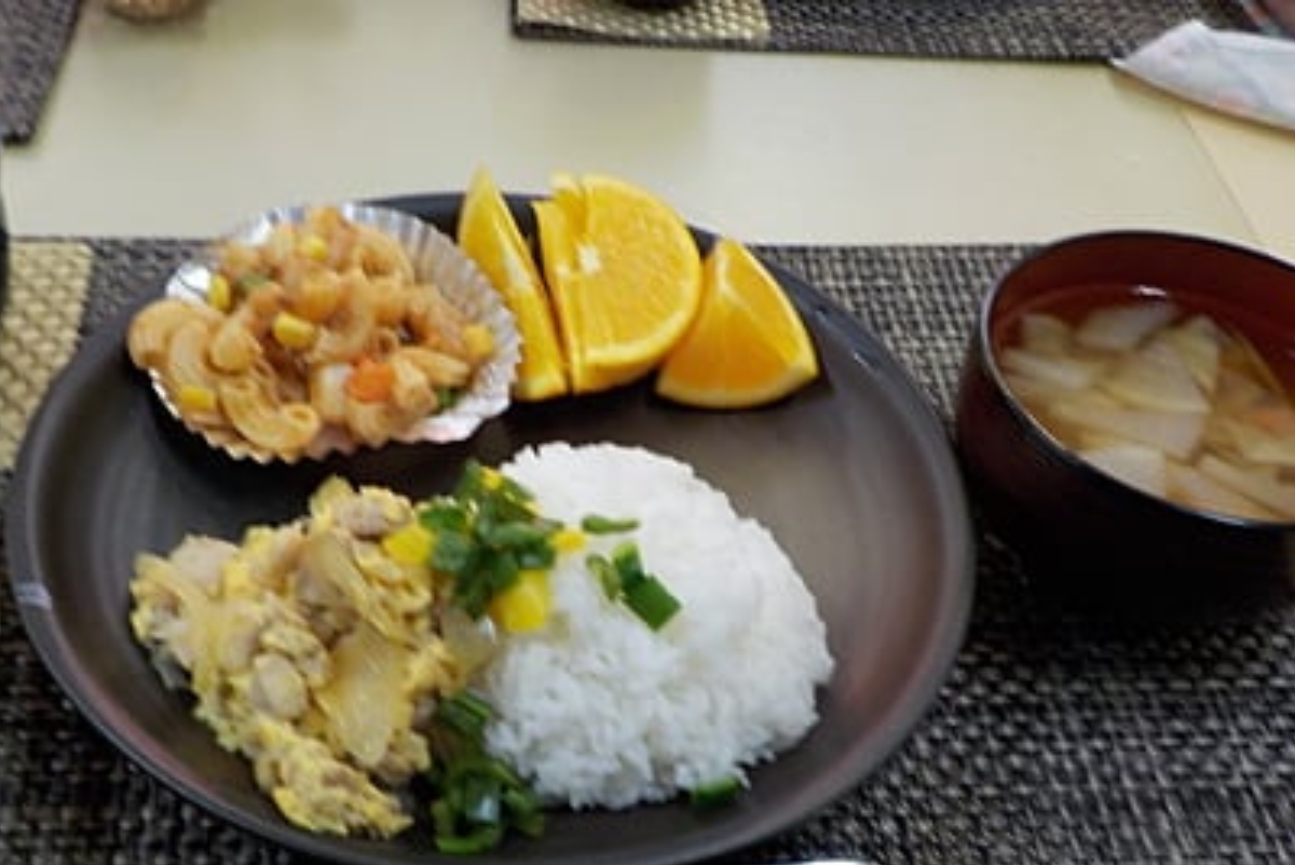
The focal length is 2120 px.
Comparing the scrambled egg @ (309,656) and the brown plate @ (772,468), the more distant object is the brown plate.
Taking depth into account, the orange slice @ (513,283) and the paper cup liner @ (432,270) are 2 cm apart.
distance from the scrambled egg @ (309,656) to the brown plate @ (772,468) is roughly 14 cm
The surface at (186,108) sits 69 cm from the camera.
